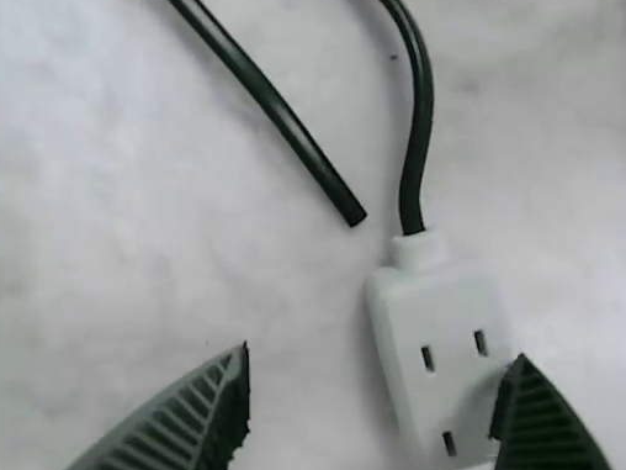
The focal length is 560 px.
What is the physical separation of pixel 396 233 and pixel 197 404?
54mm

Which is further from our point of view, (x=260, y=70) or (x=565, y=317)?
(x=565, y=317)

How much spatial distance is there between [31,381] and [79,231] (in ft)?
0.140

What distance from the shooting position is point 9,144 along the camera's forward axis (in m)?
0.113

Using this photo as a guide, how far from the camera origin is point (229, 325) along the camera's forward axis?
12.8 cm

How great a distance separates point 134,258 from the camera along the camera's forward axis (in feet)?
0.401

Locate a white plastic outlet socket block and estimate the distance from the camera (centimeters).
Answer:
(435, 363), 12.7 centimeters

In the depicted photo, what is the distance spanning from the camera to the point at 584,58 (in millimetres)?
113

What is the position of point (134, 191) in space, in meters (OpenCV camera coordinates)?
(-0.038, -0.009, 0.117)

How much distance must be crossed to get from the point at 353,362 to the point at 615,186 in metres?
0.067

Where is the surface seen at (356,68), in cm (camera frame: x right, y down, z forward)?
(0.8, -3.2, 11.0)

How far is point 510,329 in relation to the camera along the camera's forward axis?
0.415 feet

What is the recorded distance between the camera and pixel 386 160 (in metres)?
0.117

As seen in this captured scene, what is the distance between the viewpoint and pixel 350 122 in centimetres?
11.4

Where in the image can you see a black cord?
(419, 111)

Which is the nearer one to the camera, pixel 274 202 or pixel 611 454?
pixel 274 202

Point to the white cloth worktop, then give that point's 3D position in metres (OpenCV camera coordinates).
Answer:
(36, 185), at (-0.059, -0.011, 0.116)

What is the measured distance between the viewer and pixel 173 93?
11.0 cm

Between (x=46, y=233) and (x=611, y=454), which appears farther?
(x=611, y=454)

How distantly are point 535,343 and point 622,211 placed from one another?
0.034 meters
